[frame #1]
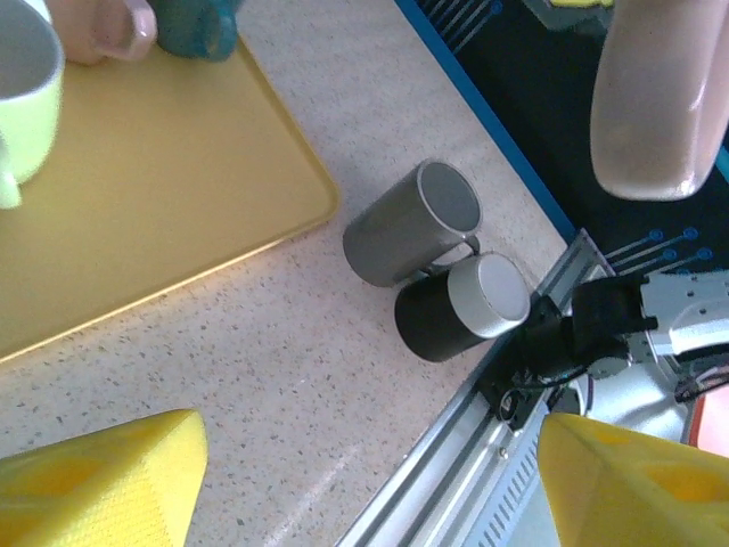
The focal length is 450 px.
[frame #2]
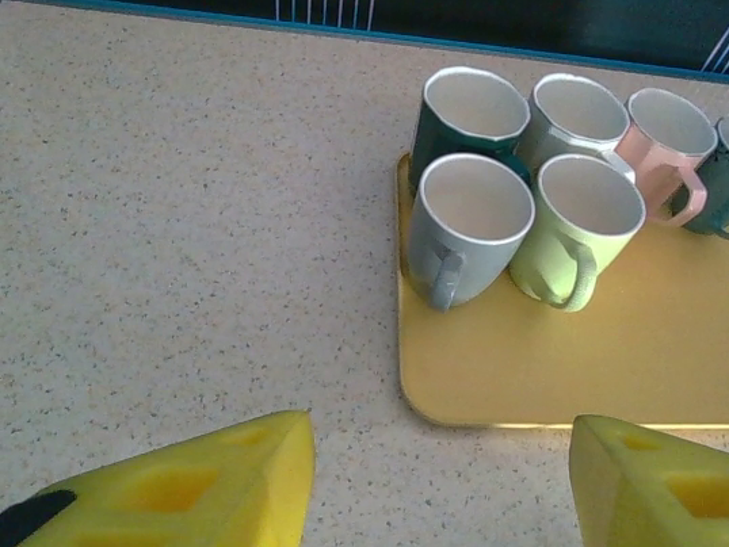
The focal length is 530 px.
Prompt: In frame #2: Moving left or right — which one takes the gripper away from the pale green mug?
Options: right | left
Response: left

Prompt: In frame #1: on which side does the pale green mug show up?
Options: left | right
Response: left

